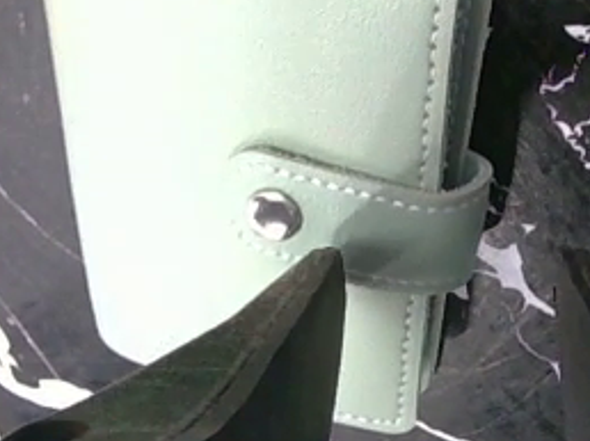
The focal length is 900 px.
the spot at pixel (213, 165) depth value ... 161 mm
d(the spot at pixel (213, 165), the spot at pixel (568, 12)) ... 66 mm
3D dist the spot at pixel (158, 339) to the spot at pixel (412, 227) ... 69 mm
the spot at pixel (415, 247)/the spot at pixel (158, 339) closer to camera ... the spot at pixel (415, 247)
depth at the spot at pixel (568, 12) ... 135 mm
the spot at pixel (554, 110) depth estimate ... 145 mm
